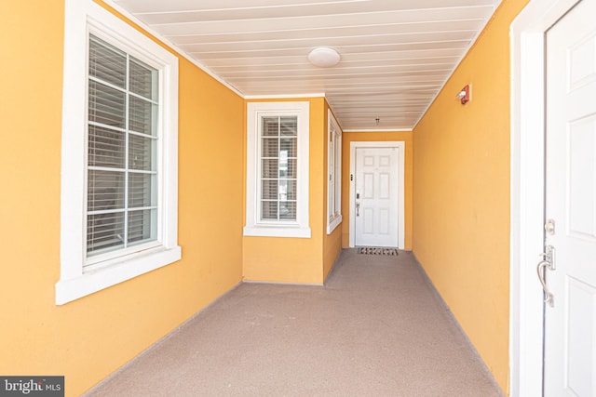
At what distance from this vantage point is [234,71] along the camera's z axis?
309 cm

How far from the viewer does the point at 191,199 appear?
2.80 meters

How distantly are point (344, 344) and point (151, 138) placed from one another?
209 centimetres

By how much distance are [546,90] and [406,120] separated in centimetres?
377

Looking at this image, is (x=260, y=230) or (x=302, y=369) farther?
(x=260, y=230)

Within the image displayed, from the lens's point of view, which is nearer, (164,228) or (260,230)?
(164,228)

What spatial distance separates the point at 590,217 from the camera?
1.27 m

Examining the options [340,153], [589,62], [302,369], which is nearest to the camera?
[589,62]

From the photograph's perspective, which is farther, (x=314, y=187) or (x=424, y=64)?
(x=314, y=187)

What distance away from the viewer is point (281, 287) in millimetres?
3791

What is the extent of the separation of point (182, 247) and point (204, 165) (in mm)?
795

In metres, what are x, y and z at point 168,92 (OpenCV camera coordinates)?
(-0.98, -0.80, 2.46)

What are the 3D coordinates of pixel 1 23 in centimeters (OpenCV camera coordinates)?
(-123, -72, 134)

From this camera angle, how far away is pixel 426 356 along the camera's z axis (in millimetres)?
2238

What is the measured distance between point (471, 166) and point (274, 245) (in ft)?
7.62

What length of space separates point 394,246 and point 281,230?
117 inches

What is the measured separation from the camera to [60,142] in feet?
5.27

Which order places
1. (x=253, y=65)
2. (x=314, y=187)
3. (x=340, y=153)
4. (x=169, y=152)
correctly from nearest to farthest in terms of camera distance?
(x=169, y=152) < (x=253, y=65) < (x=314, y=187) < (x=340, y=153)

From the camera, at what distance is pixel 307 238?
3828 millimetres

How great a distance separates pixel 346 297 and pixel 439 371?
1.48 metres

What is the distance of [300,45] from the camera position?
2486 millimetres

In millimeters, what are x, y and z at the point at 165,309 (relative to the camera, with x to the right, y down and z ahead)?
(-1001, 836, 2449)

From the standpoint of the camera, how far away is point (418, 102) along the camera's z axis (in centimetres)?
404
